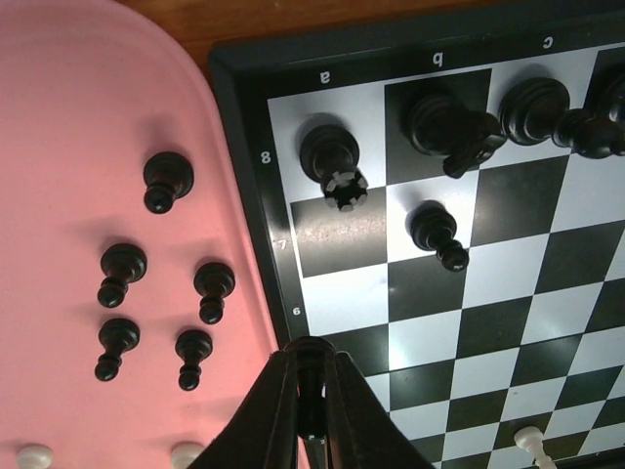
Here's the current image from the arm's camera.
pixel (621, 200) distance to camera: 0.139 meters
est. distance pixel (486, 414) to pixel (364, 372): 0.086 meters
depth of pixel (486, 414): 0.206 meters
